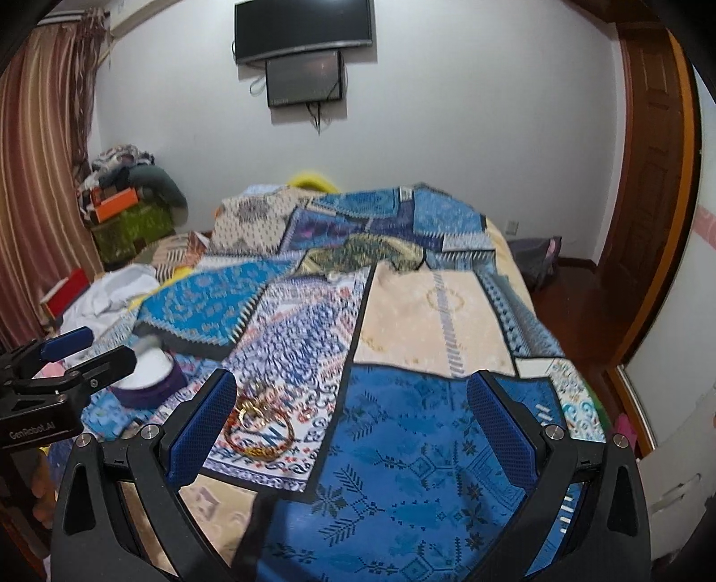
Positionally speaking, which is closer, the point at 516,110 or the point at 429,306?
the point at 429,306

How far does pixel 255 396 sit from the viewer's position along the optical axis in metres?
0.218

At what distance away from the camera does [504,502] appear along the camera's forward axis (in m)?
0.118

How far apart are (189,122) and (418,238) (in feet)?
5.256

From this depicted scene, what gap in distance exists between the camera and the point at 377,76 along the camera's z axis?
1.091m

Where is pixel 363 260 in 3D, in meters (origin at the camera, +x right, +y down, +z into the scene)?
(0.027, -0.068, 0.520)

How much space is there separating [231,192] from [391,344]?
5.321 ft

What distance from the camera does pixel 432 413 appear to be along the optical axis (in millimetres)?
198

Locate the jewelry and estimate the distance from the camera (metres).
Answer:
[260, 425], 0.191 metres

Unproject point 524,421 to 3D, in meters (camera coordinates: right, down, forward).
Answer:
(0.056, 0.040, 0.069)

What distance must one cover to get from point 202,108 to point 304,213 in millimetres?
1267

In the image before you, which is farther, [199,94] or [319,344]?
[199,94]

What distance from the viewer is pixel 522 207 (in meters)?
1.420

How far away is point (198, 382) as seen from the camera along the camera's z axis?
22.8cm

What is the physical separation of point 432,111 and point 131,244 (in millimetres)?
1836

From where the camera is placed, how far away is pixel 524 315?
0.312 metres

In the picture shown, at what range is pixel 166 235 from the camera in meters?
1.561
